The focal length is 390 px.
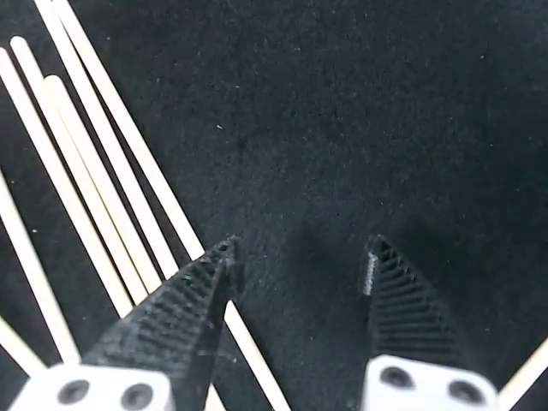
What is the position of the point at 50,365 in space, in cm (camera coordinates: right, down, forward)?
(-8.5, 6.5, 15.3)

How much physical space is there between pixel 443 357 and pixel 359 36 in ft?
0.391

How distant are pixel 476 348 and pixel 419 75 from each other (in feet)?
0.353

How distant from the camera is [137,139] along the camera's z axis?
0.152 metres

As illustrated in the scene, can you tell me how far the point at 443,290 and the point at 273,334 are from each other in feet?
0.224

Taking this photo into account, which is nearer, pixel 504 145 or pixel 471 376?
pixel 471 376

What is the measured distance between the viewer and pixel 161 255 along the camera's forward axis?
153mm

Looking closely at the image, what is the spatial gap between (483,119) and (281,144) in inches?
3.10

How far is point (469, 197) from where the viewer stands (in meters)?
0.151

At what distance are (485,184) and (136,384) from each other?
140 mm

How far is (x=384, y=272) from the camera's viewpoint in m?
0.112

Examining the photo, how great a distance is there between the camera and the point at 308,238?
15.2 centimetres

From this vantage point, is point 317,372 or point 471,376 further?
point 317,372

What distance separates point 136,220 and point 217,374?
0.223ft

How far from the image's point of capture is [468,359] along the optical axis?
83mm

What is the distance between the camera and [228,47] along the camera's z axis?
0.500 feet

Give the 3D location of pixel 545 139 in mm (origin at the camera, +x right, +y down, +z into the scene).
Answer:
(107, -23, 151)

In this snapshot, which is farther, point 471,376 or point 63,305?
point 63,305

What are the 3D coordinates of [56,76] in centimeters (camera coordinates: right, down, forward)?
(-8.3, -4.8, 15.2)

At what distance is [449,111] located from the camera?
15.1 cm

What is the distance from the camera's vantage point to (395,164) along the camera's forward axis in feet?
0.497
